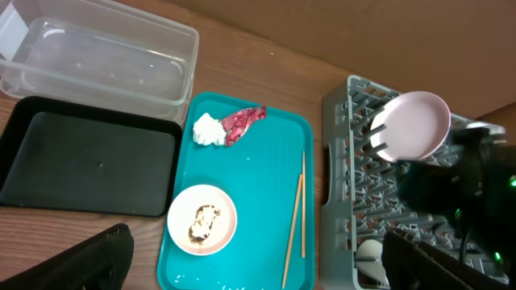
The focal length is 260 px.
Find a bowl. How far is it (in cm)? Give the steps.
Location: (199, 196)
Edges: (201, 184), (201, 254)
Apparent size = 254 - 184 = 70 px
Actual size: about 12.2 cm
Distance from the camera = focal length * actual size / apparent size = 260 * 12.2 / 70 = 45.3 cm
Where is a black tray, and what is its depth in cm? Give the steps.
Location: (89, 156)
Edges: (85, 210), (93, 107)
Apparent size = sqrt((93 - 85)^2 + (210 - 107)^2) = 103 px
Actual size: about 18.4 cm
Distance from the camera = focal length * actual size / apparent size = 260 * 18.4 / 103 = 46.4 cm
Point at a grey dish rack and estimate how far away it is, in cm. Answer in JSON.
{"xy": [363, 212], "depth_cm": 62.4}
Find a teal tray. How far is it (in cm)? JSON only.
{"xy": [251, 168], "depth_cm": 57.5}
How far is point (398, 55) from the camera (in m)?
0.743
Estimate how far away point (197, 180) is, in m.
0.523
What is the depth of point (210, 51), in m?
0.652
